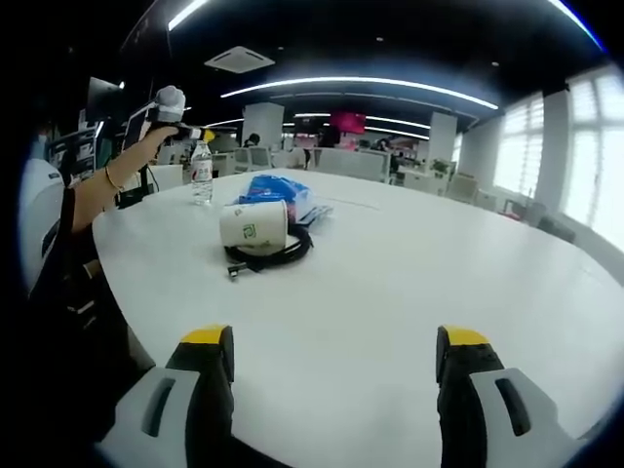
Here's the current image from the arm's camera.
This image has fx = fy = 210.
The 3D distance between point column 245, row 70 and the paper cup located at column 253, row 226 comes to 461.0 cm.
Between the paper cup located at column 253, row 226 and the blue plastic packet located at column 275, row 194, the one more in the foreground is the paper cup.
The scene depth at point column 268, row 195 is 38.8 cm.
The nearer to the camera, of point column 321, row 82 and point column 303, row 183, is point column 303, row 183.
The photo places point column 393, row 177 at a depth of 307.1 cm.
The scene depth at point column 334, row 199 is 62.2 cm.
